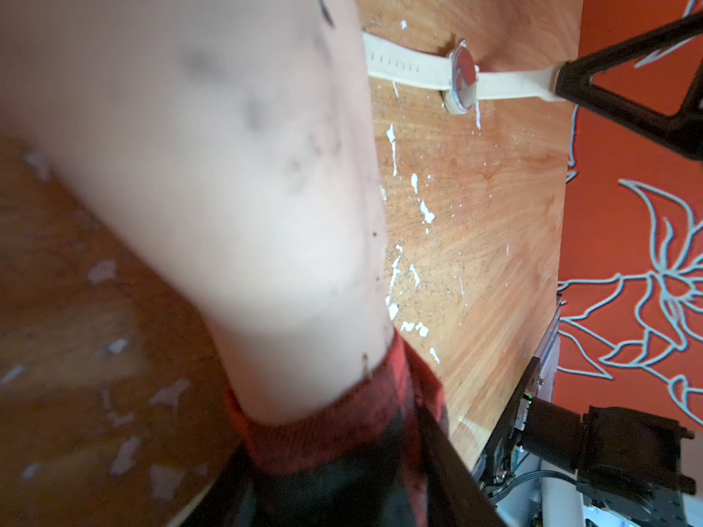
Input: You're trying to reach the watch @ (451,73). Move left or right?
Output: right
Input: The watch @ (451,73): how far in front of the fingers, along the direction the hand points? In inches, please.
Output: approximately 4.8 inches
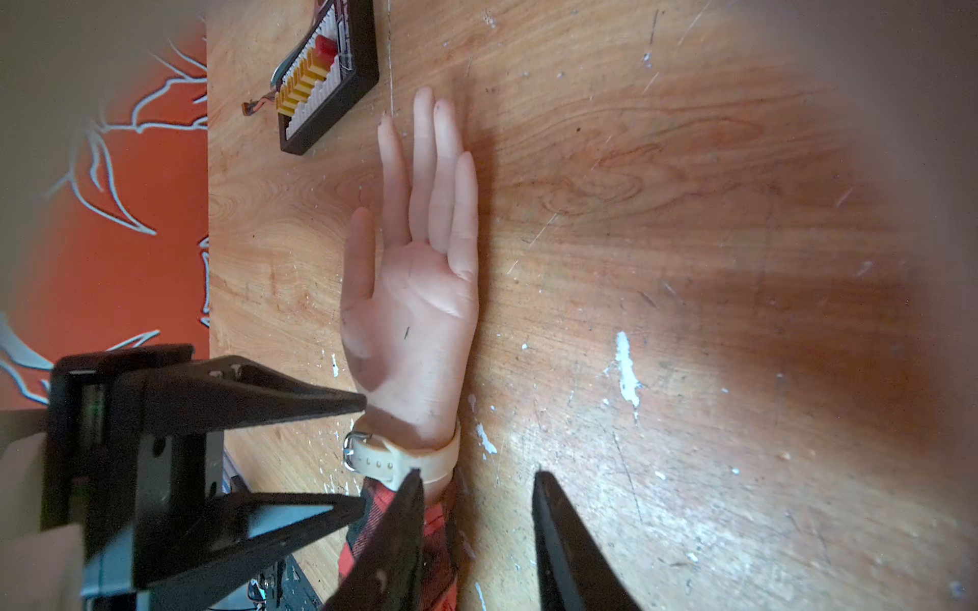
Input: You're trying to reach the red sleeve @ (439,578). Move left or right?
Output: left
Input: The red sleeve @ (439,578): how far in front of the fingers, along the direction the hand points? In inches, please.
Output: approximately 1.6 inches
